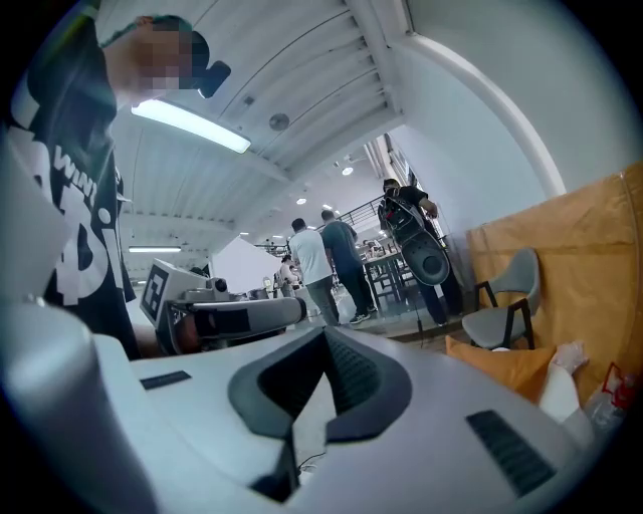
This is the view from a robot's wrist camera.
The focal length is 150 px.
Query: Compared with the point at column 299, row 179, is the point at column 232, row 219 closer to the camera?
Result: No
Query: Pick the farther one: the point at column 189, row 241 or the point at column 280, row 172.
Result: point at column 189, row 241
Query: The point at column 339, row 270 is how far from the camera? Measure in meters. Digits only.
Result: 2.04
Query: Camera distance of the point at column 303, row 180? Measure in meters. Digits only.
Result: 2.35
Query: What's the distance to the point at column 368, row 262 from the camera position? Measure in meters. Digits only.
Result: 2.49
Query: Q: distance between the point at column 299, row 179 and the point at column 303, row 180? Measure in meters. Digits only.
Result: 0.09
